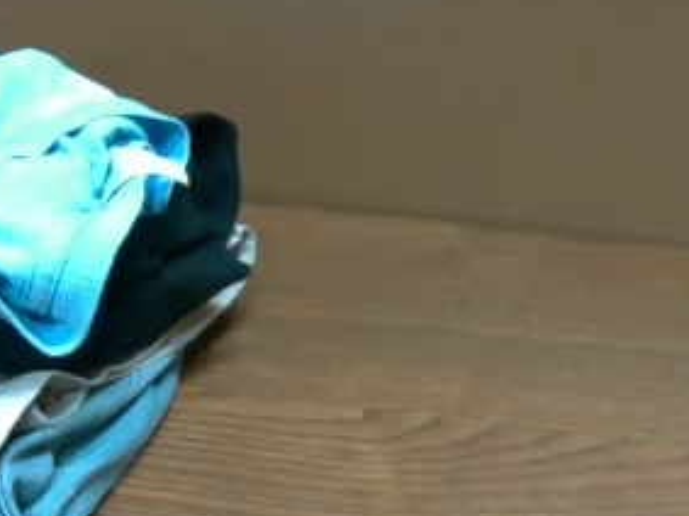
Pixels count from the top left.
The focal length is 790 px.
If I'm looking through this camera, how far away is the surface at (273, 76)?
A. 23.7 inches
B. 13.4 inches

A

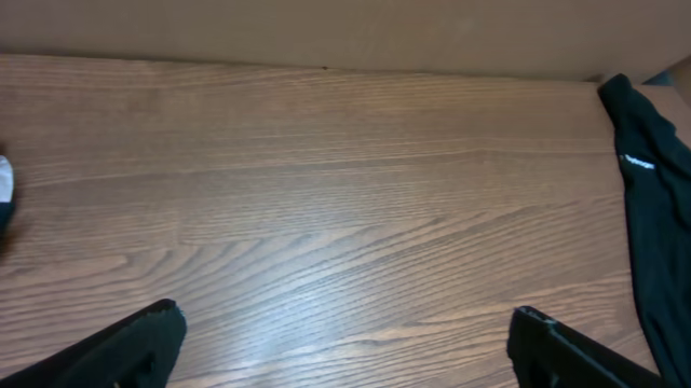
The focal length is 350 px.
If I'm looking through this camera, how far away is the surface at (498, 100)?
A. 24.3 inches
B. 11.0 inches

A

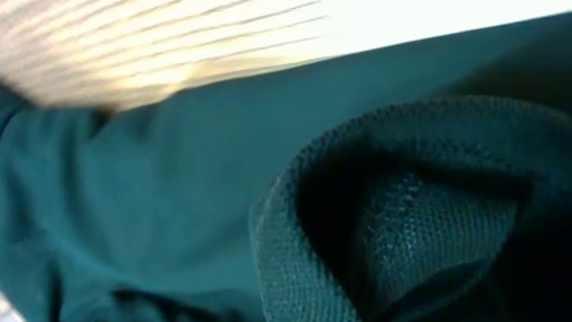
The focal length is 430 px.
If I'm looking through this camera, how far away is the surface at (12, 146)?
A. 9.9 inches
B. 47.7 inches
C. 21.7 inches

A

